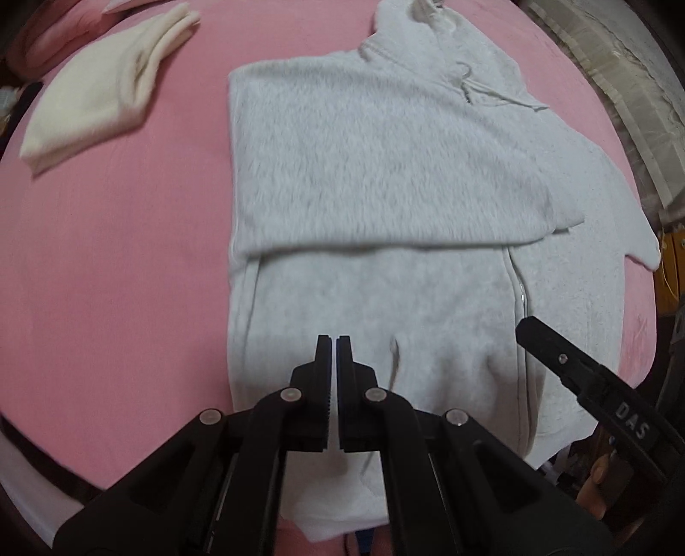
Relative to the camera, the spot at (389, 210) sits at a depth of 19.0 cm.
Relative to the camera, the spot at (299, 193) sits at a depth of 18.3 cm.
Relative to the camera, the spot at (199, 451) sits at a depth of 5.3 cm.
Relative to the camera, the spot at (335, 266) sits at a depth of 18.9 cm.
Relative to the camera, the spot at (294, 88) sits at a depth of 20.3 cm.
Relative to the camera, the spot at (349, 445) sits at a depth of 6.8 cm.
